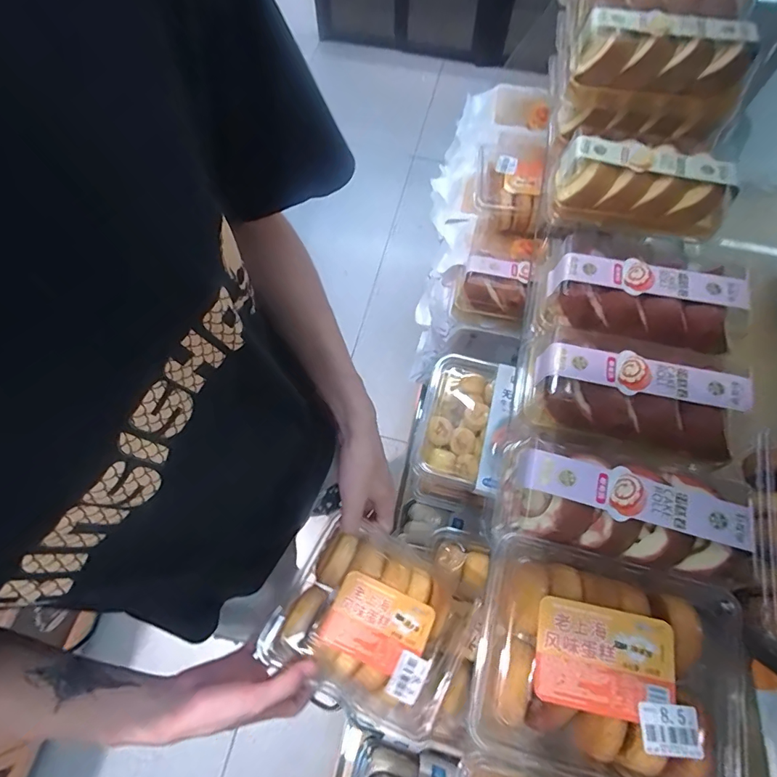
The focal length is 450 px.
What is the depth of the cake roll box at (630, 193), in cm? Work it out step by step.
Edges: (547, 178), (737, 193)
True size ≈ 23.3 cm
Size in the image = √((737 - 547)² + (193 - 178)²) = 191 px
Distance = focal length × true size / size in the image = 450 × 23.3 / 191 = 54.9 cm
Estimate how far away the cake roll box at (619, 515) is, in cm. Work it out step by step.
Edges: (501, 479), (776, 546)
True size ≈ 24.8 cm
Size in the image = √((776 - 501)² + (546 - 479)²) = 283 px
Distance = focal length × true size / size in the image = 450 × 24.8 / 283 = 39.4 cm
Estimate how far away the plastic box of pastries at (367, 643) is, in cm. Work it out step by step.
Edges: (275, 609), (446, 696)
True size ≈ 19.6 cm
Size in the image = √((446 - 275)² + (696 - 609)²) = 192 px
Distance = focal length × true size / size in the image = 450 × 19.6 / 192 = 45.9 cm
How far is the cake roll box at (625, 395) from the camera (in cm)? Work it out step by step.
Edges: (526, 370), (748, 418)
True size ≈ 22.4 cm
Size in the image = √((748 - 526)² + (418 - 370)²) = 227 px
Distance = focal length × true size / size in the image = 450 × 22.4 / 227 = 44.4 cm
